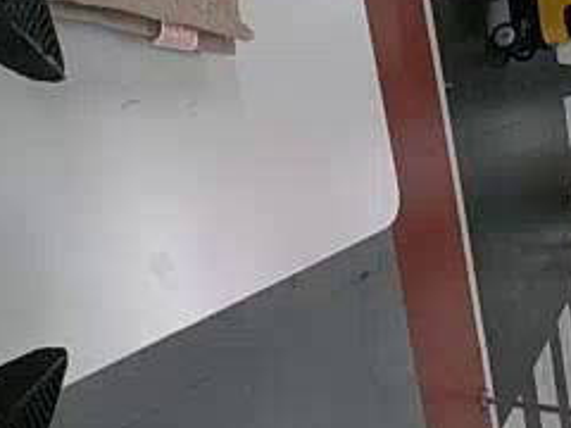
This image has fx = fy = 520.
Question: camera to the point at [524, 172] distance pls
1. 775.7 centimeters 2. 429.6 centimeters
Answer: 2

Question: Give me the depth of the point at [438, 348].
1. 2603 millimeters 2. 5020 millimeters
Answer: 1

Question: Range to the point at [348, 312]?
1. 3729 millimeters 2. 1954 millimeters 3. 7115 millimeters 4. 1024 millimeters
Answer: 2

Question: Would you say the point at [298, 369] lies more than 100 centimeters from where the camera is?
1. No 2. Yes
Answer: 2

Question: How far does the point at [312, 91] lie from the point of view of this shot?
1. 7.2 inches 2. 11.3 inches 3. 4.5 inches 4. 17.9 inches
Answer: 4

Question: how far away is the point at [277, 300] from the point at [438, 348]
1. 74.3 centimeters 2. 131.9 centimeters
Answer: 2

